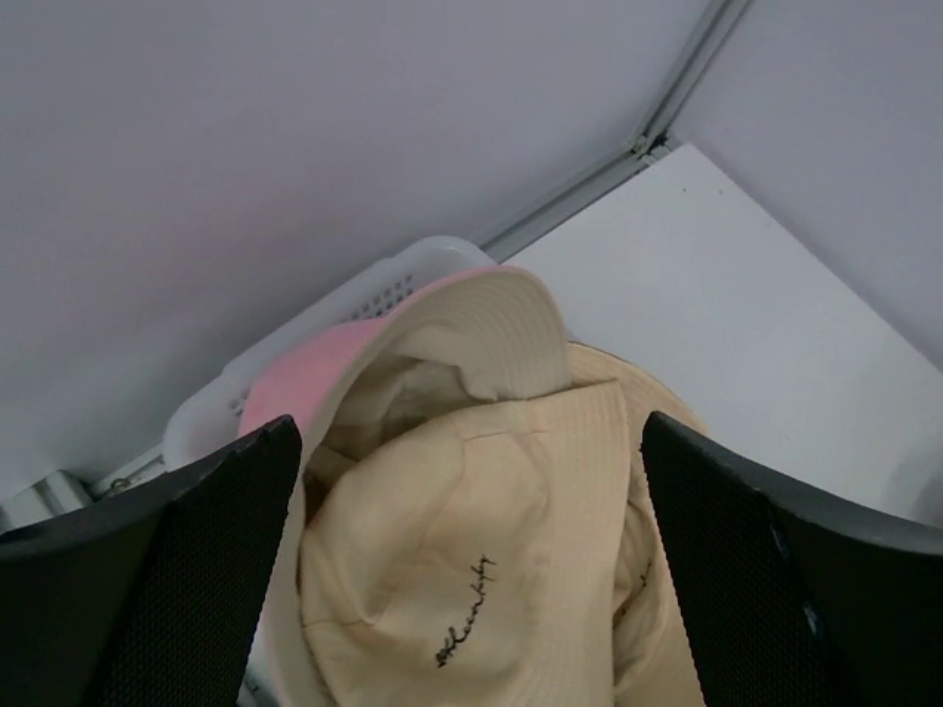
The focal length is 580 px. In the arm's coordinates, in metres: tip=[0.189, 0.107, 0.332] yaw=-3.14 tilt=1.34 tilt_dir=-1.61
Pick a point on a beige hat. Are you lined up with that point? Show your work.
Beige hat: at (469, 578)
Spot straight below the gripper: (403, 553)
Error right in the image ≈ 0.041 m
Error up in the image ≈ -0.015 m
Image right, in the arm's axes = (cos(yaw), sin(yaw)) = (cos(-3.14), sin(-3.14)) = (-1.000, -0.002)
Image up, in the arm's axes = (-sin(yaw), cos(yaw)) = (0.002, -1.000)
Move = error right * image right + error up * image up = 0.041 * (-1.000, -0.002) + (-0.015) * (0.002, -1.000) = (-0.041, 0.015) m
Target = tip + move = (0.189, 0.107) + (-0.041, 0.015) = (0.148, 0.122) m
Distance to move = sqrt((-0.041)^2 + 0.015^2) = 0.044 m
Lined up (within 0.02 m)? 0.044 >= 0.02, so no
